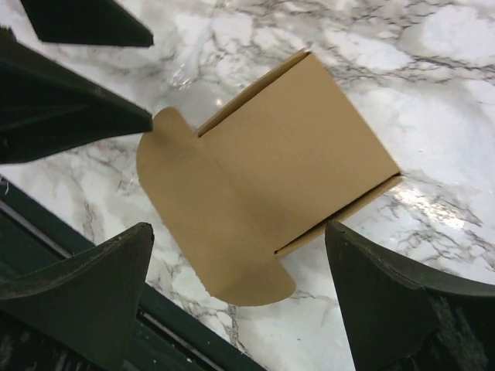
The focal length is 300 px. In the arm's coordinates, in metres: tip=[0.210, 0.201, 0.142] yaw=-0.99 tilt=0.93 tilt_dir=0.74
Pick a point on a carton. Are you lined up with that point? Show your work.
Carton: at (244, 188)
Where the gripper would land, going straight down: (261, 218)
Error right in the image ≈ -0.012 m
Error up in the image ≈ 0.022 m
Image right, in the arm's axes = (cos(yaw), sin(yaw)) = (cos(-0.99), sin(-0.99)) = (0.549, -0.836)
Image up, in the arm's axes = (-sin(yaw), cos(yaw)) = (0.836, 0.549)
Move = error right × image right + error up × image up = -0.012 × (0.549, -0.836) + 0.022 × (0.836, 0.549) = (0.012, 0.022) m
New position = tip + move = (0.210, 0.201) + (0.012, 0.022) = (0.222, 0.223) m
Distance to move = √(0.012² + 0.022²) = 0.025 m
Lined up (within 0.02 m)? 0.025 ≥ 0.02, so no
